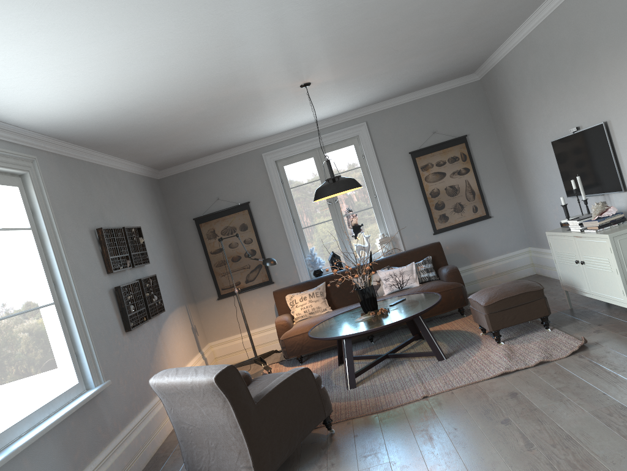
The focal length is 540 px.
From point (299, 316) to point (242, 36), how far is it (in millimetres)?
3678

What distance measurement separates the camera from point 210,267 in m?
7.23

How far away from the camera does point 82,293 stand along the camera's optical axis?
4.27 metres

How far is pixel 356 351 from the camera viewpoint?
5901 millimetres

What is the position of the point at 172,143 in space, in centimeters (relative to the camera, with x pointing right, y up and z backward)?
(-152, 95, -583)

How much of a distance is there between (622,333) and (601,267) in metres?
0.51

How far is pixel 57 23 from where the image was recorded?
2620 mm

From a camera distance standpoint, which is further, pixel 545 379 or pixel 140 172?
pixel 140 172

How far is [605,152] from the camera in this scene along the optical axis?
4595mm

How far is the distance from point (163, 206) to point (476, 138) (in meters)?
4.21

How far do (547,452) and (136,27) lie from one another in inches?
121

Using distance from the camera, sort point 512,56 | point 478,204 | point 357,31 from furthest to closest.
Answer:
point 478,204
point 512,56
point 357,31

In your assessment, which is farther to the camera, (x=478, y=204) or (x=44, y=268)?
(x=478, y=204)

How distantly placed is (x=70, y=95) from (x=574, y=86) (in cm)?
415

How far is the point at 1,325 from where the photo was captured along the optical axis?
21.4 m

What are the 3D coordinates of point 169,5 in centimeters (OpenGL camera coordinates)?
(-74, 116, -278)

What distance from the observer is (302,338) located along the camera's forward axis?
19.4 feet

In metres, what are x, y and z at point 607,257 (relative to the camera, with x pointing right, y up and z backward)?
(2.22, -0.20, -4.09)

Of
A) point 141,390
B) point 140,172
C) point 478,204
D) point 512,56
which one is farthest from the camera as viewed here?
point 478,204

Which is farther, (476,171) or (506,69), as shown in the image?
(476,171)

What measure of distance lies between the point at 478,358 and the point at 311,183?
140 inches

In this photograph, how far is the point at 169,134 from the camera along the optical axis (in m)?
5.41

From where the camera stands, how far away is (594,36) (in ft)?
14.2
